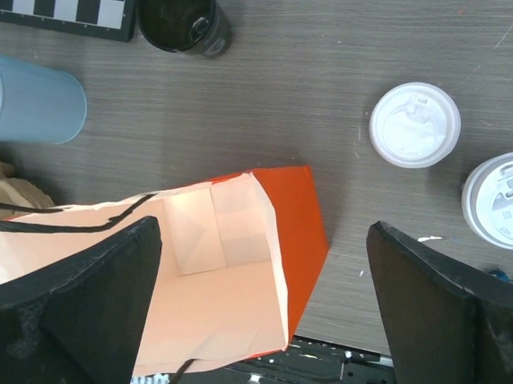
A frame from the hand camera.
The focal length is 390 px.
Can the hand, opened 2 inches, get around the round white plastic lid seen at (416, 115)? no
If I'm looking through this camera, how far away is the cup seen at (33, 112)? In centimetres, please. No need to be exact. 47
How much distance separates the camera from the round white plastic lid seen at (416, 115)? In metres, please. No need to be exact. 0.42
